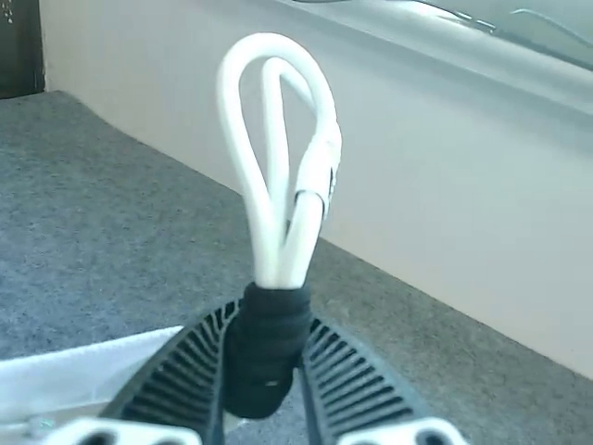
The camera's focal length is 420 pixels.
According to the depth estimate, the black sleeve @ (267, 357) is 99 mm from the camera.
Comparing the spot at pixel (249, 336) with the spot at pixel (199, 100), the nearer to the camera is the spot at pixel (249, 336).
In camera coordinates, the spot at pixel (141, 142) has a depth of 547 mm.
